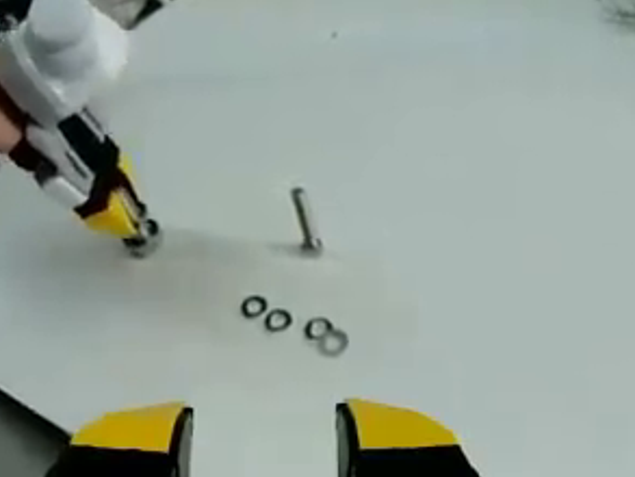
How far away from the viewer does pixel (50, 356) sit?
0.323 m
I want to know how far pixel (386, 337) is from the camera.
0.295 m
How much more distant than pixel (406, 261) is pixel (594, 42)?
0.170 m
What's the depth of pixel (477, 137) in this frame?
0.413 m
distance pixel (406, 261) and pixel (350, 131)
0.177 m
Work out how far pixel (350, 131) is from the camera's viewpoint.
0.456 m
What is the direct line distance between pixel (50, 356) and pixel (419, 94)?
0.447 m
